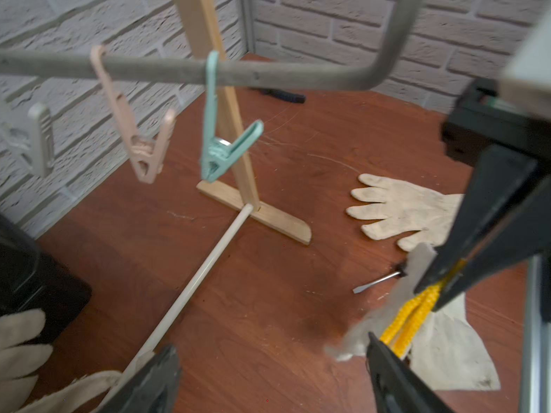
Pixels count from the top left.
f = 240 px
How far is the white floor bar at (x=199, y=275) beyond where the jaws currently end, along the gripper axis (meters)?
Roughly 0.210 meters.

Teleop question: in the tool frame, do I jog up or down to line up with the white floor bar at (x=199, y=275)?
It's down.

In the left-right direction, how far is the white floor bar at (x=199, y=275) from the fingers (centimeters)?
From here, 11.1 centimeters to the left.

